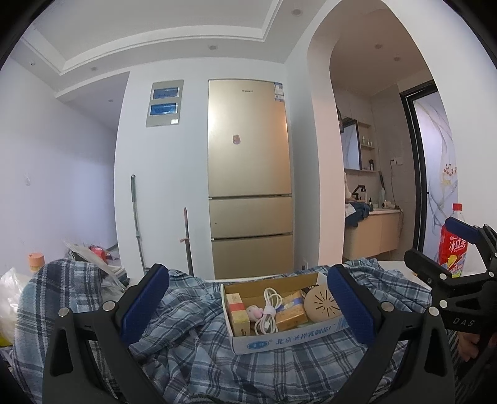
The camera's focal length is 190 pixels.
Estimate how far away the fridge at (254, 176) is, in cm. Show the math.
Actual span ≈ 50.9 cm
Edge pixels: (208, 179), (290, 175)
Span in the image = √((290 - 208)² + (179 - 175)²) = 82 px
Distance from the camera = focal length × actual span / span in the image = 190 × 50.9 / 82 = 117.9 cm
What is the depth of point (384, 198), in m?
1.749
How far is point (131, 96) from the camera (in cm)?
138.1
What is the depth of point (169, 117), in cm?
147.8
